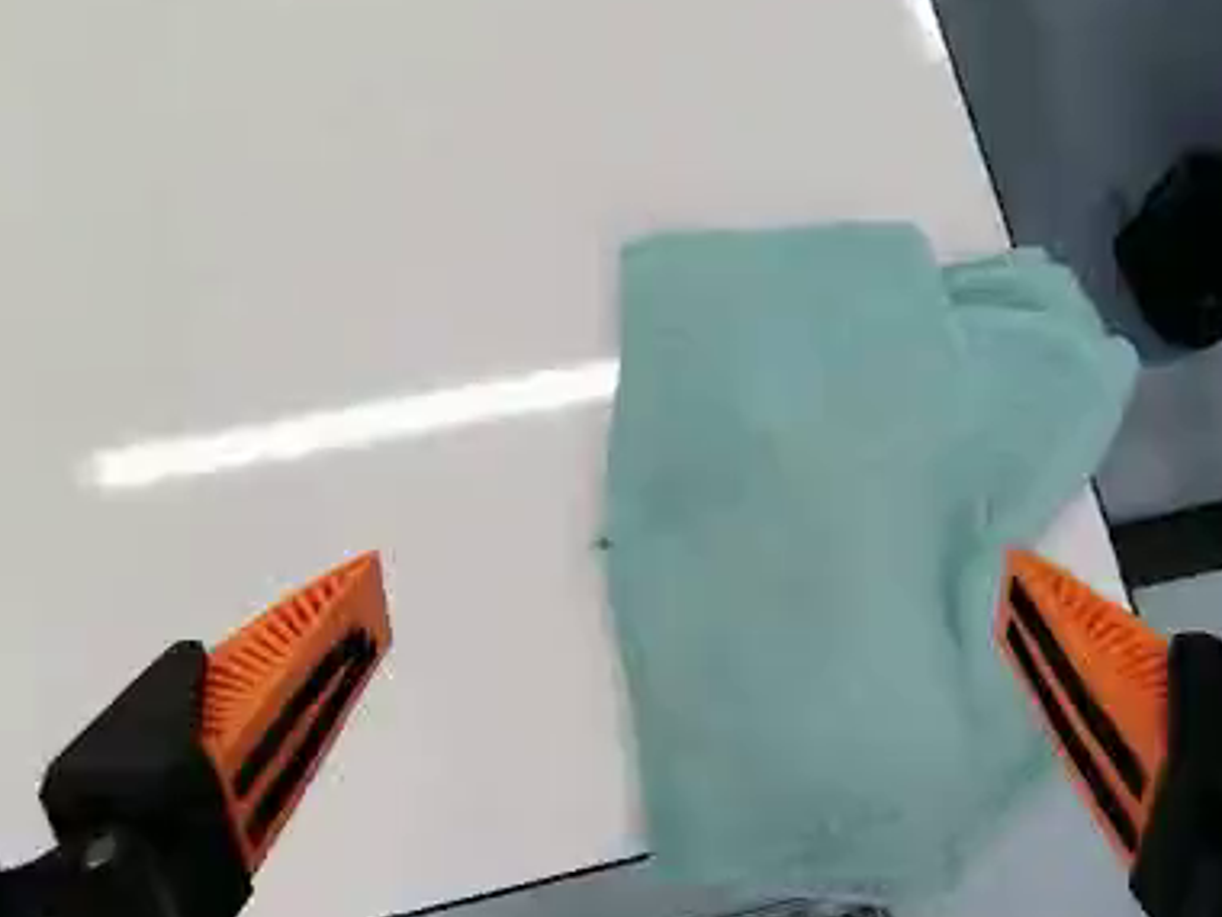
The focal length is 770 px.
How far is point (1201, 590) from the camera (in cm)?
104.3
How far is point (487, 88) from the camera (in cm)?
34.0
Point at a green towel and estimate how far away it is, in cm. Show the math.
Position in the image: (802, 532)
Opposite edges: (836, 895), (886, 225)
Apparent size = √((886 − 836)² + (895 − 225)²) = 672 px
Physical size ≈ 24.5 cm
Distance = focal length × physical size / apparent size = 770 × 24.5 / 672 = 28.1 cm
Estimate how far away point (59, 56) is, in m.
0.346
